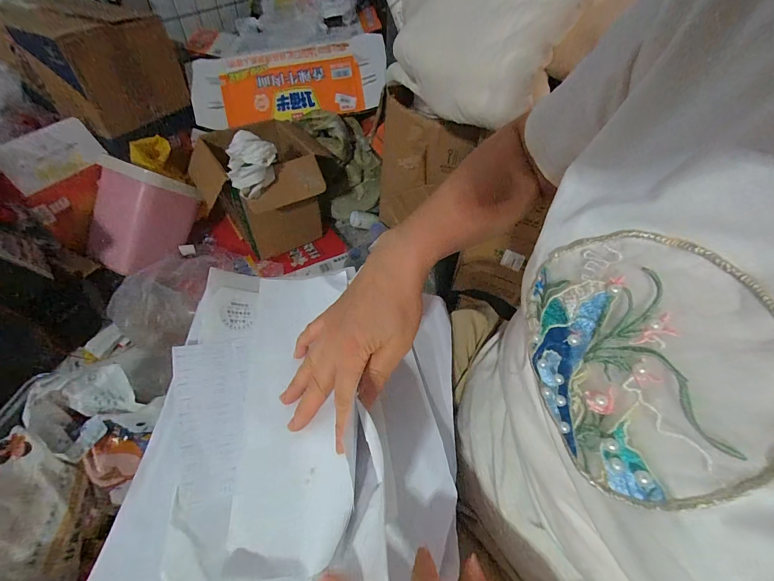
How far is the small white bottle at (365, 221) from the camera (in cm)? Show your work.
Endpoints: (349, 217), (378, 222)
Real size ≈ 10.3 cm
Apparent size = √((378 − 349)² + (222 − 217)²) = 29 px
Focal length ≈ 340 px
Depth = focal length × real size / apparent size = 340 × 10.3 / 29 = 120.8 cm
